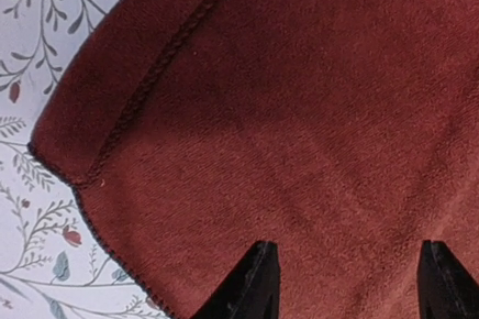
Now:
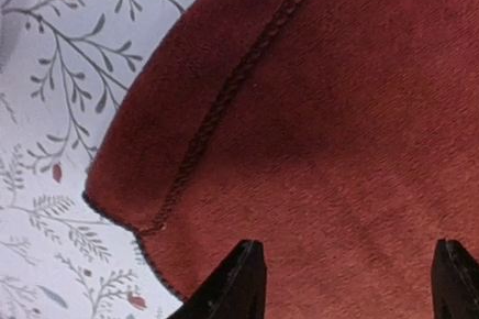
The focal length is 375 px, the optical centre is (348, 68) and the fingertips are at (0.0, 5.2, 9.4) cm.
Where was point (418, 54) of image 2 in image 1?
[338, 36]
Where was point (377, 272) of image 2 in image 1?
[297, 235]
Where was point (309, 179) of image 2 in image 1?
[237, 142]
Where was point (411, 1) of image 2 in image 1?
out of view
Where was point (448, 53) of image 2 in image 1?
[365, 37]
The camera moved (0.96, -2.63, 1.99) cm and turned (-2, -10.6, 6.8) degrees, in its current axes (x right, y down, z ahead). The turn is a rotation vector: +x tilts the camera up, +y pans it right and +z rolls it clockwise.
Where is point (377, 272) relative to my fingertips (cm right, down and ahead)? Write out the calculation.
Same point in image 1: (297, 235)
Lens distortion: too large to triangulate
Depth ≈ 14.8 cm
Right of the camera ≈ 1.3 cm
Down from the camera ≈ 8.9 cm
Offset = (right, down, depth) − fingertips = (1.3, 8.9, 14.8) − (0.0, 5.2, 9.4) = (1.3, 3.7, 5.4) cm
Is that point where the fingertips would close? no
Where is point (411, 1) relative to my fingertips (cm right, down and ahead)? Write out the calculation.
Same point in image 1: out of view, so can't triangulate
Depth ≈ 13.7 cm
Right of the camera = (x − centre x) × depth / focal length = (411 − 348) × 13.7 / 375 = 2.3 cm
Down from the camera = (y − centre y) × depth / focal length = (1 − 68) × 13.7 / 375 = -2.4 cm
Offset = (right, down, depth) − fingertips = (2.3, -2.4, 13.7) − (0.0, 5.2, 9.4) = (2.3, -7.6, 4.3) cm
Is that point where the fingertips would close? no
